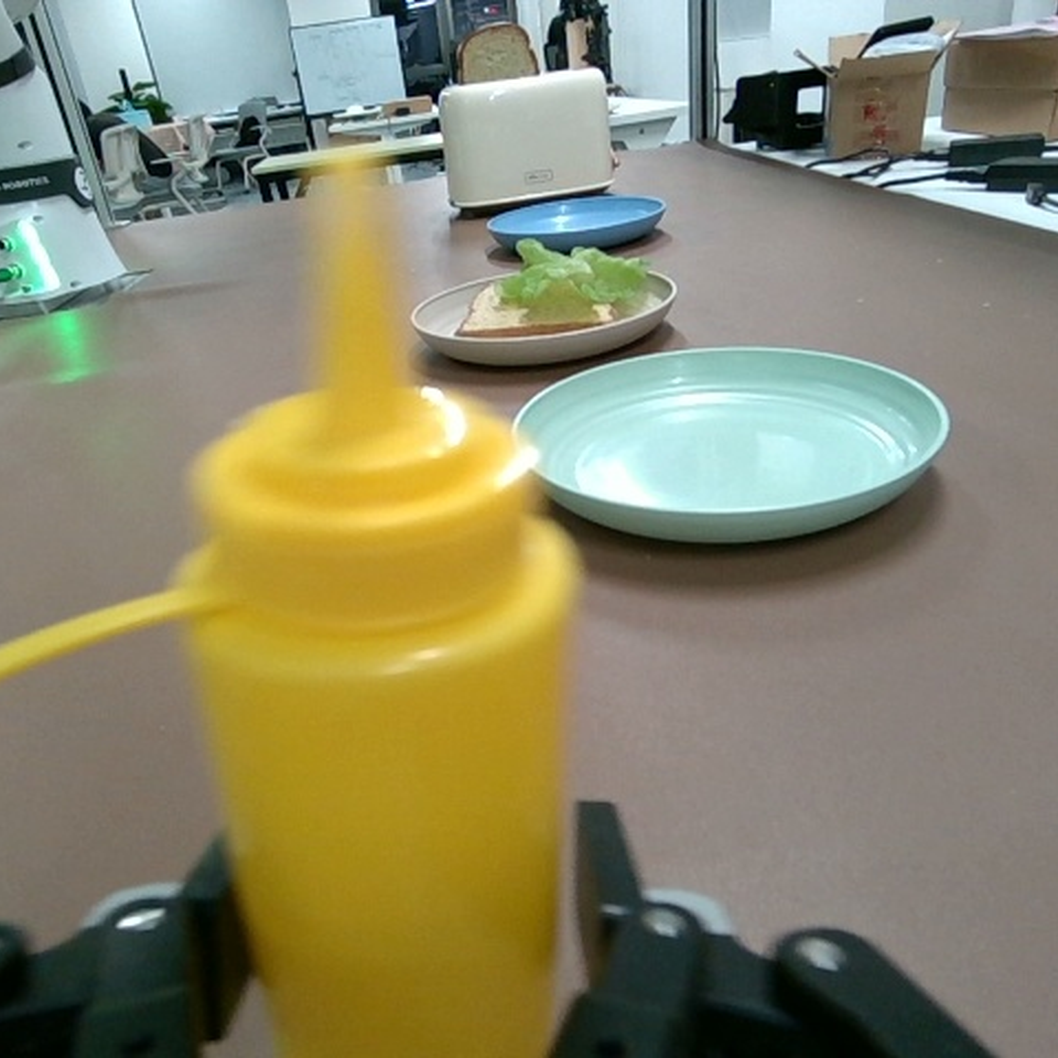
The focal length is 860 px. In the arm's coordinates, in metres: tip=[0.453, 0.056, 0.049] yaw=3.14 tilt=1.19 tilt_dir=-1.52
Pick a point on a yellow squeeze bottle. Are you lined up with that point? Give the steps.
Yellow squeeze bottle: pixel (380, 651)
Going straight down, the gripper lands at: (476, 1016)
Gap right in the picture ≈ 0.010 m (measured in the arm's xy plane; from this camera angle, the point appears left of the landing spot)
Gap up in the picture ≈ -0.045 m (measured in the arm's xy plane; from this camera angle, the point appears above the landing spot)
Picture right, in the arm's axes = (cos(yaw), sin(yaw)) = (cos(3.14), sin(3.14)) = (-1.000, 0.002)
Picture up, in the arm's axes = (-sin(yaw), cos(yaw)) = (-0.002, -1.000)
Move = gap right × picture right + gap up × picture up = 0.010 × (-1.000, 0.002) + (-0.045) × (-0.002, -1.000) = (-0.010, 0.045) m
Target = tip + move = (0.453, 0.056) + (-0.010, 0.045) = (0.443, 0.101) m
Length of the move = √((-0.010)² + 0.045²) = 0.046 m
Lined up (within 0.02 m)? 0.046 ≥ 0.02, so no
